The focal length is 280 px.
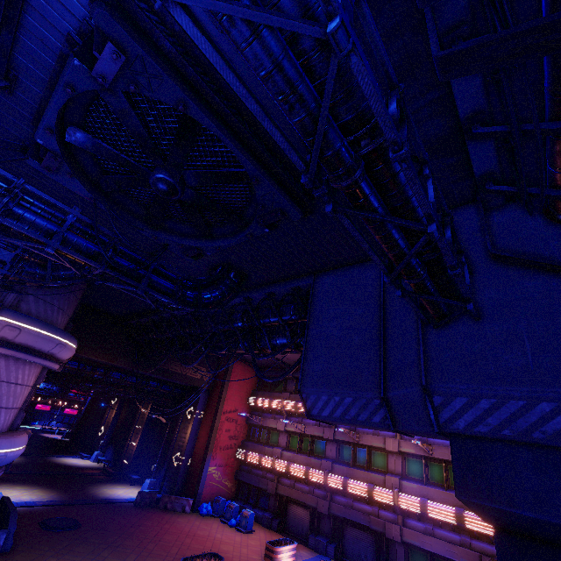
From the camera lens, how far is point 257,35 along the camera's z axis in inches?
87.2

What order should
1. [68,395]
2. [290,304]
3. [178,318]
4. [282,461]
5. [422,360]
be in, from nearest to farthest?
[422,360], [290,304], [178,318], [282,461], [68,395]

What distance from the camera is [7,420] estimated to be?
41.5ft

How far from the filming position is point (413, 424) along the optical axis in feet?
22.3

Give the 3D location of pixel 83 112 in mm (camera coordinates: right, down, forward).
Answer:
(-4215, -3595, 6008)

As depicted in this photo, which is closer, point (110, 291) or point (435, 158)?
point (435, 158)

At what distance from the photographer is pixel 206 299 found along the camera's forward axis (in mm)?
10820

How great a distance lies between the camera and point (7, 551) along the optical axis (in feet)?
41.7

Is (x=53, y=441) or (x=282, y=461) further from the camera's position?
(x=53, y=441)

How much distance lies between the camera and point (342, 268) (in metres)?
10.7

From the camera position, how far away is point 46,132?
584cm

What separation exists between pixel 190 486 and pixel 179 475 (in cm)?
132

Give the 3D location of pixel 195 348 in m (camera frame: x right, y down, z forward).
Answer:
(-5.37, 4.27, 17.62)

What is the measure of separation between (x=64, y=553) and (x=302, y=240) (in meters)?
18.7

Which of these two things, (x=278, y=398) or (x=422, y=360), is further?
(x=278, y=398)

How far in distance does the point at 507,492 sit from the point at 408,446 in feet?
53.4

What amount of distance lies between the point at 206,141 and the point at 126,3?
2400mm

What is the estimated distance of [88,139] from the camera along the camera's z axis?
20.2 ft

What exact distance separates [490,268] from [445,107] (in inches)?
136

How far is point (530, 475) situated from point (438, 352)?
242 centimetres

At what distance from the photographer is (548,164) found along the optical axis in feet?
16.5

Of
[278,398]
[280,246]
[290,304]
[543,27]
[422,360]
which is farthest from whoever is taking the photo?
[278,398]

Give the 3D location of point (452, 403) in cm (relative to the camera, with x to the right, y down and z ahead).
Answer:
(348, 249, 566)
